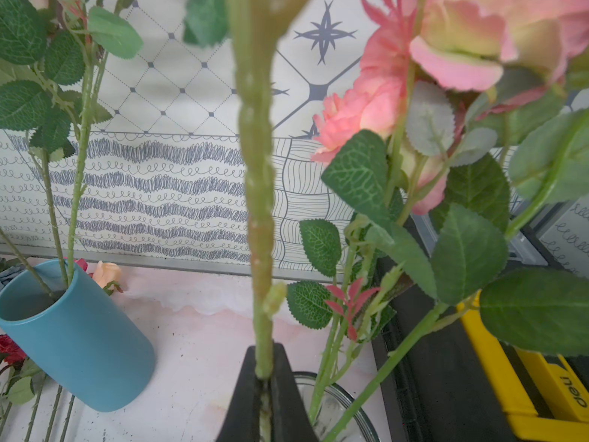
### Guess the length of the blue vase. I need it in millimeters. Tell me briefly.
It's 214 millimetres long.

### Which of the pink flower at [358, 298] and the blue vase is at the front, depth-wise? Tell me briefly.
I'd say the pink flower.

